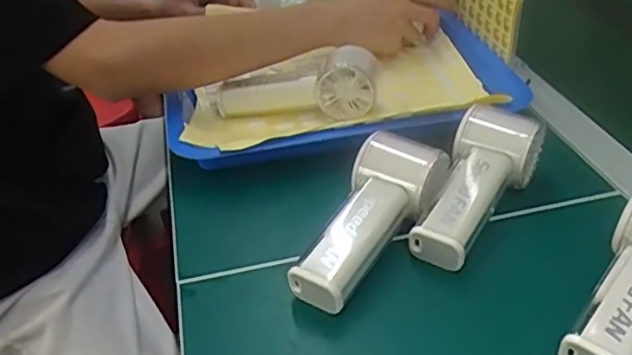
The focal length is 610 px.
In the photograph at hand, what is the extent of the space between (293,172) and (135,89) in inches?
6.49

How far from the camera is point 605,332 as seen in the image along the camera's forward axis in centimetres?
33.7

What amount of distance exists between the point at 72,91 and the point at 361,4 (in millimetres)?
419

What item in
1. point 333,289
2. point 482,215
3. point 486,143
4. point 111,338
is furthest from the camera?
point 111,338

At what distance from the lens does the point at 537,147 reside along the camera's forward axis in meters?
0.473

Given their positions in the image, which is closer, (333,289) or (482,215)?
(333,289)

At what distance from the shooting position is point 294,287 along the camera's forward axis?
40.4 centimetres

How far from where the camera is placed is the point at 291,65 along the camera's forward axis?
0.587 meters

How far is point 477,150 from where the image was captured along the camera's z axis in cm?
47.2

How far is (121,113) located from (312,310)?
75.0 cm

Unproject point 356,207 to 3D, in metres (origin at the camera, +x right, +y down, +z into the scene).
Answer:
(0.028, 0.021, 0.430)

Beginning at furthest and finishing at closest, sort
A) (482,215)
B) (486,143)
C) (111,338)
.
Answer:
1. (111,338)
2. (486,143)
3. (482,215)

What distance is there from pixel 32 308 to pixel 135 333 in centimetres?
12.0

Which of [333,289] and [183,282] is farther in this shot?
[183,282]

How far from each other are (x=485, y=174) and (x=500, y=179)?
0.012 metres

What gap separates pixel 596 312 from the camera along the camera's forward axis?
34.8cm

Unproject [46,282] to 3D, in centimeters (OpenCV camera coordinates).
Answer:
(-31.5, 12.3, 71.1)

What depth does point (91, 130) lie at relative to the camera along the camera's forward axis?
2.858ft

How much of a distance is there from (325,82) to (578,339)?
305 mm

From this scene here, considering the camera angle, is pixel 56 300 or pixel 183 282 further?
pixel 56 300

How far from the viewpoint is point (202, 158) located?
50.6 centimetres

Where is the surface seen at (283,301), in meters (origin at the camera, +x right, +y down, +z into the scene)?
(-0.022, 0.083, 0.406)

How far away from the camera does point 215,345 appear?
1.220 feet
